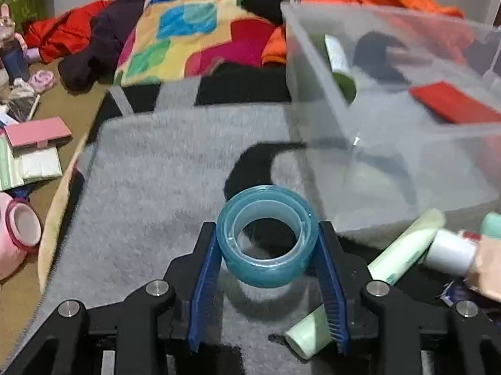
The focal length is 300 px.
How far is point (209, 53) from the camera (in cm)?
47.6
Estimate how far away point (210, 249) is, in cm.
10.1
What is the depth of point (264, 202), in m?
0.121
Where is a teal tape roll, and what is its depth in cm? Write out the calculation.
Pixel: (261, 202)
Edge pixels: (218, 217), (311, 254)
Span in pixels = √((311 - 218)² + (254 - 217)²) = 100 px
True span ≈ 3.8 cm
Distance = focal length × true span / span in pixels = 300 × 3.8 / 100 = 11.4 cm
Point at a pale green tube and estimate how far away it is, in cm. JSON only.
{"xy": [308, 338], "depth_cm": 10.4}
